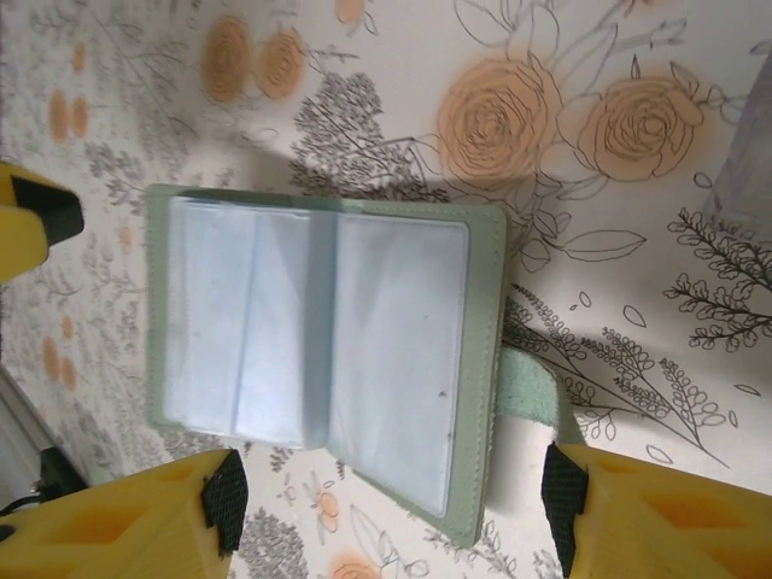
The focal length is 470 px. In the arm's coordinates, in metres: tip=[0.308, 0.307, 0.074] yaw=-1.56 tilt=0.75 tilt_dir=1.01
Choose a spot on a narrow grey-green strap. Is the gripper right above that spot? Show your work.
Narrow grey-green strap: pixel (528, 395)
Spot straight below the gripper: (520, 395)
Error right in the image ~ 0.002 m
Error up in the image ~ 0.001 m
Image right, in the arm's axes = (cos(yaw), sin(yaw)) = (cos(-1.56), sin(-1.56)) = (0.011, -1.000)
Image up, in the arm's axes = (-sin(yaw), cos(yaw)) = (1.000, 0.011)
Move = error right * image right + error up * image up = 0.002 * (0.011, -1.000) + 0.001 * (1.000, 0.011) = (0.001, -0.002) m
New position = tip + move = (0.308, 0.307) + (0.001, -0.002) = (0.309, 0.305) m
Distance to move = sqrt(0.001**2 + (-0.002)**2) = 0.002 m
Lined up (within 0.02 m)? 0.002 < 0.02, so yes
